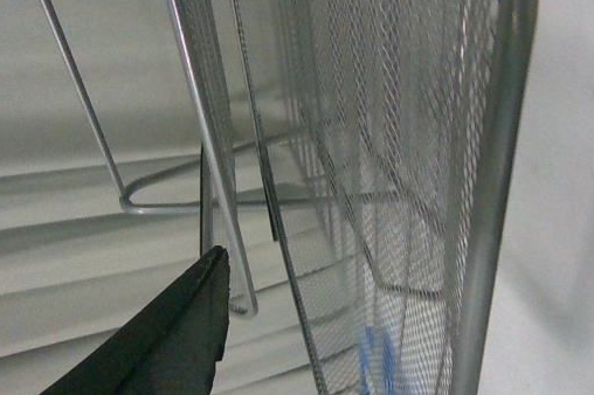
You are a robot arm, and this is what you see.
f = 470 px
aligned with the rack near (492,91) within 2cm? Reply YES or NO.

NO.

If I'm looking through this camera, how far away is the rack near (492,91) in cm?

About 8.6cm.

